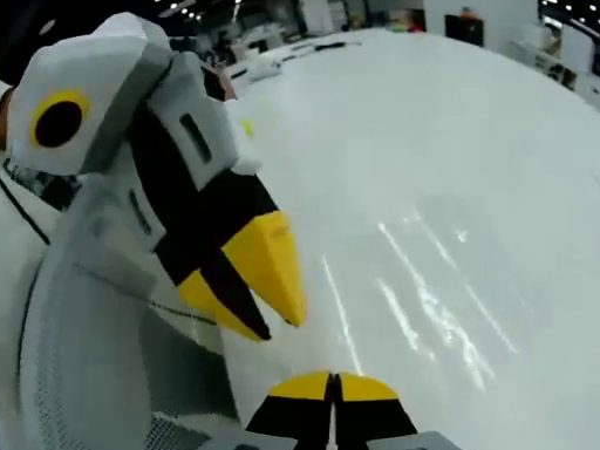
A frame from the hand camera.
camera depth of the spot at <244, 263>:
10 centimetres
distance camera to the table located at <482, 210>:
21 centimetres
the spot at <206, 286> compared to the spot at <340, 263>, nearer:
the spot at <206, 286>
the table located at <482, 210> / the spot at <280, 130> distance:
33 centimetres
